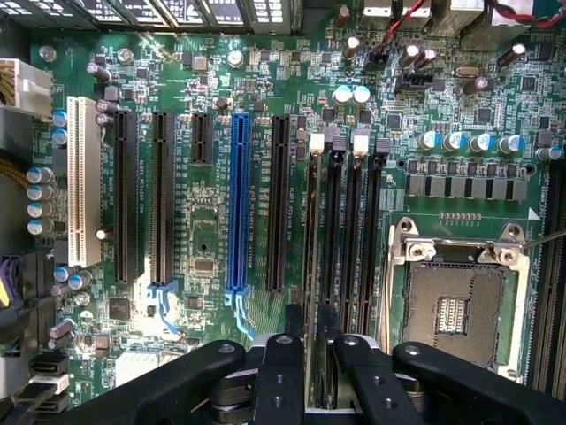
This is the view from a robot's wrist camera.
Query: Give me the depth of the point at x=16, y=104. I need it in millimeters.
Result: 161 millimeters
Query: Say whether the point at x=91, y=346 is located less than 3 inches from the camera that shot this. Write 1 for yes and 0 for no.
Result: 0
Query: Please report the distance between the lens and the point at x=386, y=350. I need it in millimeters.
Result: 184 millimeters
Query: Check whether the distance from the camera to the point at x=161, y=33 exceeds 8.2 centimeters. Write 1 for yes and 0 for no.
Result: 1
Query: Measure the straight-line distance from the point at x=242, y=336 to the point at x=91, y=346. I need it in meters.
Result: 0.087 meters
